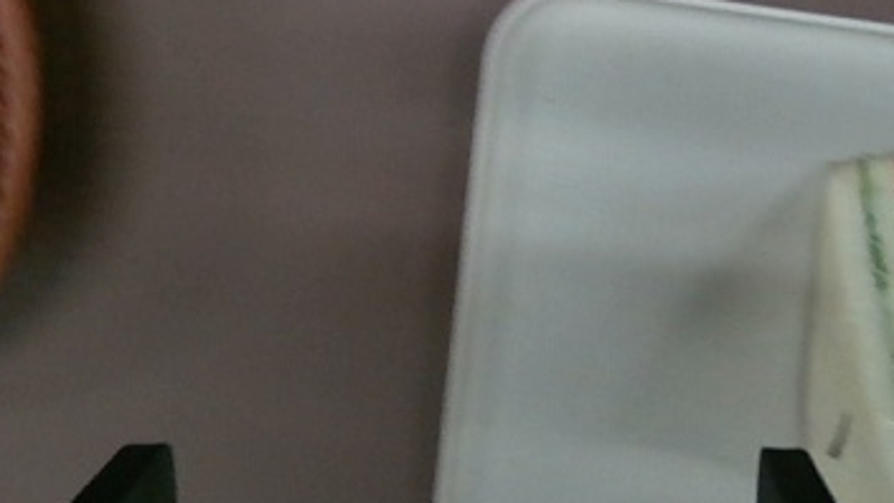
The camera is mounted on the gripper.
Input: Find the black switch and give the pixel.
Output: not in view
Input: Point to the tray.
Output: (643, 283)
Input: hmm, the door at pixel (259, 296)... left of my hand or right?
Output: no door visible
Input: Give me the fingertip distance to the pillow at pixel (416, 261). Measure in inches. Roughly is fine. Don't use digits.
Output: no pillow in view
